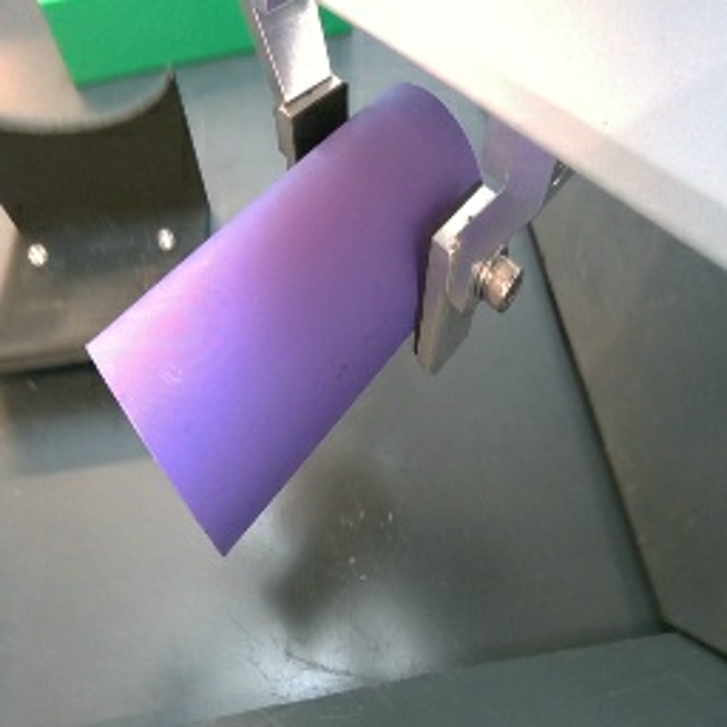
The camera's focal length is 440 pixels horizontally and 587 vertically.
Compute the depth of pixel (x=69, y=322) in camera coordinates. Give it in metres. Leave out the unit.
0.248
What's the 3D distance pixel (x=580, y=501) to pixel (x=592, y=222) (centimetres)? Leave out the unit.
11.7
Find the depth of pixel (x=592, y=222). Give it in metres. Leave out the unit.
0.249
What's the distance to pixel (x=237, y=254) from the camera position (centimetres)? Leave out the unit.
10.2
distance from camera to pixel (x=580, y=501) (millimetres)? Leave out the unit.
217
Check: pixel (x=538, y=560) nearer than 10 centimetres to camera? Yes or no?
No
